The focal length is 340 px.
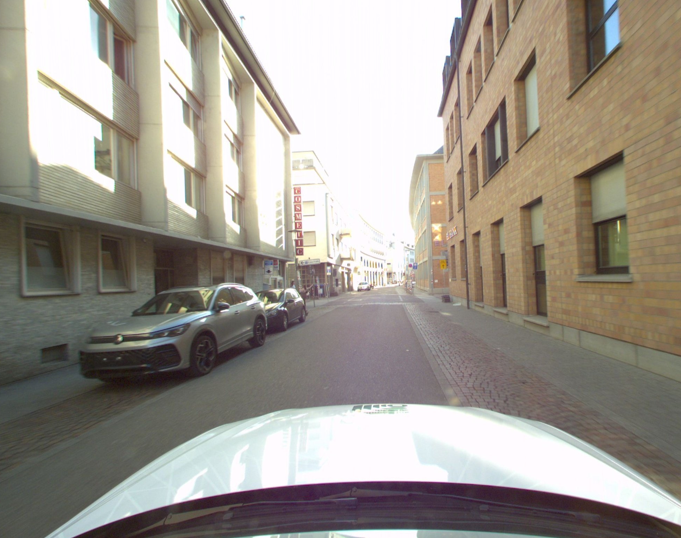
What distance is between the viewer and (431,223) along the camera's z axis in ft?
110

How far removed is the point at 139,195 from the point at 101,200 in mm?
1618

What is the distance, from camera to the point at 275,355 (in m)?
7.39

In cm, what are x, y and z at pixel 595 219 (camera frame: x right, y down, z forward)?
(518, -99, 635)

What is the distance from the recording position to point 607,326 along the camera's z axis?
18.3 ft

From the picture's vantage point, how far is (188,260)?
13.4 m

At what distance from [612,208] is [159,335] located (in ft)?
27.0

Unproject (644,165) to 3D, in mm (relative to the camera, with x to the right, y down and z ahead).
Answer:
(4576, -1541, 4642)

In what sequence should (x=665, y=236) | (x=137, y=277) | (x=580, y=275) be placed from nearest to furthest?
(x=665, y=236)
(x=580, y=275)
(x=137, y=277)

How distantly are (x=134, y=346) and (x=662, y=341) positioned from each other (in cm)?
792

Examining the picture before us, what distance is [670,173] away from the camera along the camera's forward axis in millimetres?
4162

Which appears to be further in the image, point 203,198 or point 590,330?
point 203,198

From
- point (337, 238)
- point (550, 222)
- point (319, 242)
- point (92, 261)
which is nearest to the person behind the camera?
point (550, 222)

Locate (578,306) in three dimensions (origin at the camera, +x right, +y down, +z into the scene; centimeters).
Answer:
(497, 76, 653)

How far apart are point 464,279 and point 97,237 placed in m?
15.1

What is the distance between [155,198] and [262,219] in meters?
8.79

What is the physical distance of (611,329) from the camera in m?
5.50

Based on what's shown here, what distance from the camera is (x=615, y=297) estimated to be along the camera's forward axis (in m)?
5.38

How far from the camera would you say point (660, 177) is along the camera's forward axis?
4.34 metres

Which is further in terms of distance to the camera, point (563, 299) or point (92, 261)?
point (92, 261)

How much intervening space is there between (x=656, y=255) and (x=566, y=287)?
2670 mm

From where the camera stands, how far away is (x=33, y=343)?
7162 millimetres

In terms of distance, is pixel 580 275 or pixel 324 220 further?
pixel 324 220
